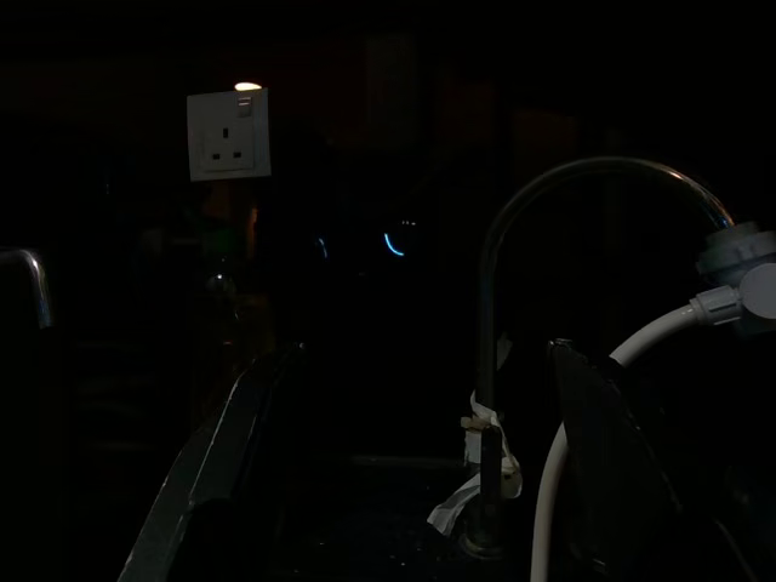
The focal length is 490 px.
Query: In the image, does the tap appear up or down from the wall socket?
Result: down
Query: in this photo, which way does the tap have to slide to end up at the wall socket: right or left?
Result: left
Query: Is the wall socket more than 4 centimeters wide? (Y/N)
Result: Y
